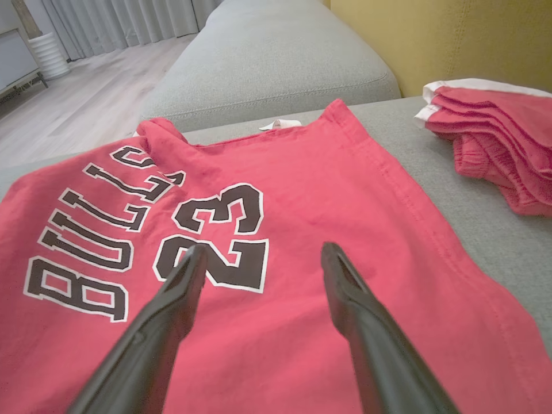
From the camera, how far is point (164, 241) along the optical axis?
0.209 metres

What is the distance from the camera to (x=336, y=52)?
641mm

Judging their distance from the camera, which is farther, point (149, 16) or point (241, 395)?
point (149, 16)

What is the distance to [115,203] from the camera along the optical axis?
0.221 meters

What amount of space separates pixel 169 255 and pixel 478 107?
25.8 centimetres

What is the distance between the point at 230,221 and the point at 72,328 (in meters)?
0.125

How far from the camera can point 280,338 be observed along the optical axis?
0.154 metres

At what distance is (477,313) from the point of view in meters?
0.141

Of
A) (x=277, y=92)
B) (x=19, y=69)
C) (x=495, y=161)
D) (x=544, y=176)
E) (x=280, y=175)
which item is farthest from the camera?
(x=19, y=69)

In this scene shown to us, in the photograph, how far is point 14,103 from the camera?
232.4 centimetres

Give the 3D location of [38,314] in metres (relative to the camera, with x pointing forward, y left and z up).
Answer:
(0.154, 0.143, -0.064)

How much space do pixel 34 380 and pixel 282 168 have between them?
0.233 metres

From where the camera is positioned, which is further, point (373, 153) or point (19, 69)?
point (19, 69)

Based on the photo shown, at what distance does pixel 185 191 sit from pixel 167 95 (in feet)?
1.491

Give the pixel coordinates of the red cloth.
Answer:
(294, 322)

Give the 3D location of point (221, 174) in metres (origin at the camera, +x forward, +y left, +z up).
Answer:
(0.255, 0.050, 0.029)

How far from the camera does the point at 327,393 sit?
13.5 centimetres

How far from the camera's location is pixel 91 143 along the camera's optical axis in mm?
1377
